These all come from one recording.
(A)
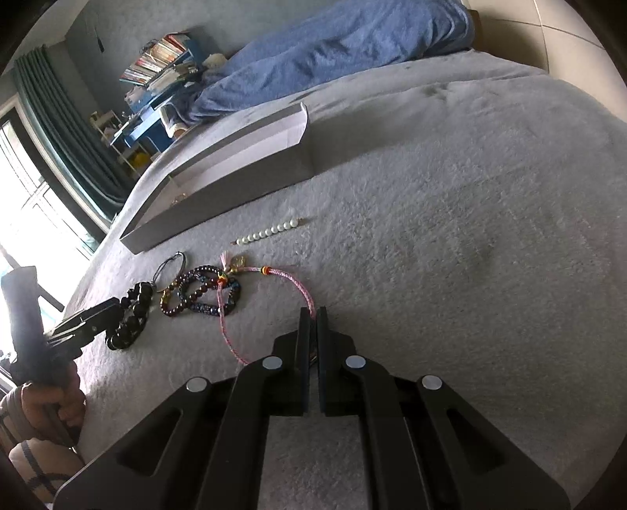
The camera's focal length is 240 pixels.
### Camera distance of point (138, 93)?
1179 millimeters

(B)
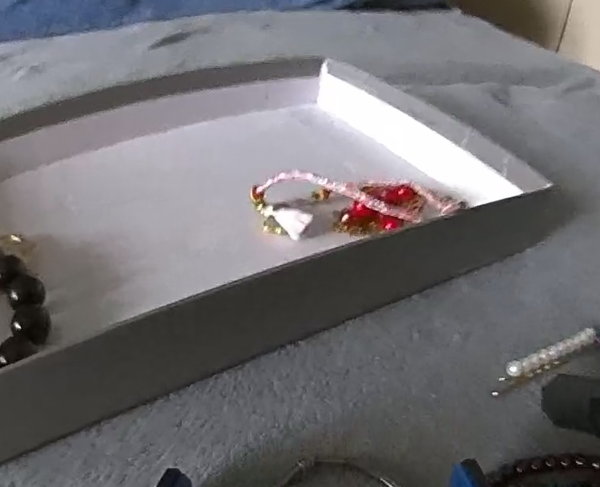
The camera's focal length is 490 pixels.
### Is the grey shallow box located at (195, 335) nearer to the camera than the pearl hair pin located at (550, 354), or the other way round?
the grey shallow box

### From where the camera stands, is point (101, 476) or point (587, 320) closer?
point (101, 476)

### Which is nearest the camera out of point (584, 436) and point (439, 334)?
point (584, 436)

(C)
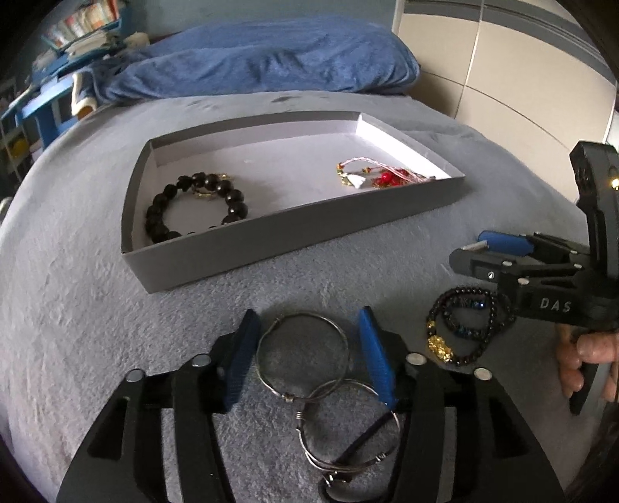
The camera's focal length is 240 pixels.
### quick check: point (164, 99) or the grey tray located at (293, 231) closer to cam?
the grey tray located at (293, 231)

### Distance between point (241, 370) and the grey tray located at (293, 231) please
83 millimeters

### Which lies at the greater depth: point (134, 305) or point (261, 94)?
point (261, 94)

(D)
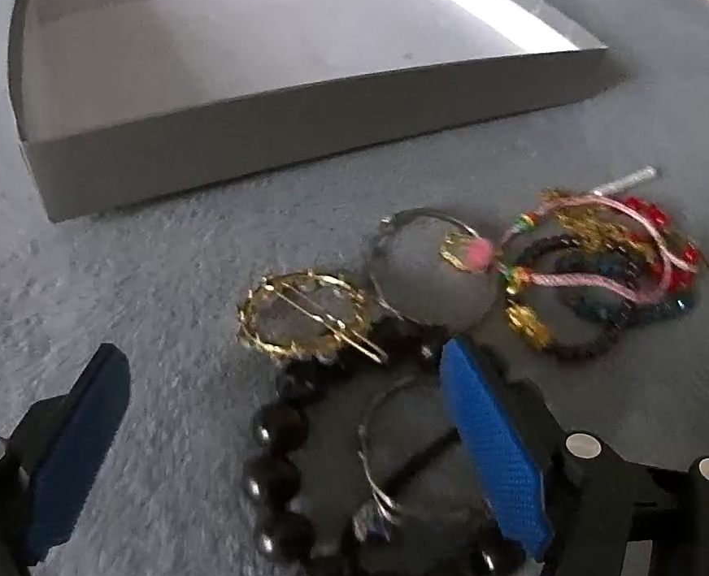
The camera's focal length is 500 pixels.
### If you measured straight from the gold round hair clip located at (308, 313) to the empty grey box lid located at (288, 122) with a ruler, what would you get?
66 millimeters

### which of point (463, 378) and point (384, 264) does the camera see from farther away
point (384, 264)

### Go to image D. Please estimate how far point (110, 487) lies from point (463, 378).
91 millimeters

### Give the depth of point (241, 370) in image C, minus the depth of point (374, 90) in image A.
-289 millimeters

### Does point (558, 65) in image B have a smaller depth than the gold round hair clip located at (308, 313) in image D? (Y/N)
N

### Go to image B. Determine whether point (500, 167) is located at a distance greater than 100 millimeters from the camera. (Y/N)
Y

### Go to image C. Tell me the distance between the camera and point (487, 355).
110 millimeters

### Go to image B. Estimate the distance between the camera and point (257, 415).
138 millimeters

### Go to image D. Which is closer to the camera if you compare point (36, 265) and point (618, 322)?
point (36, 265)

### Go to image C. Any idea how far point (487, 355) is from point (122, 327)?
222 millimeters

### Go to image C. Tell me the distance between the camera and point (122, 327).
103 millimeters

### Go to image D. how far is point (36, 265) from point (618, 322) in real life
204 millimeters

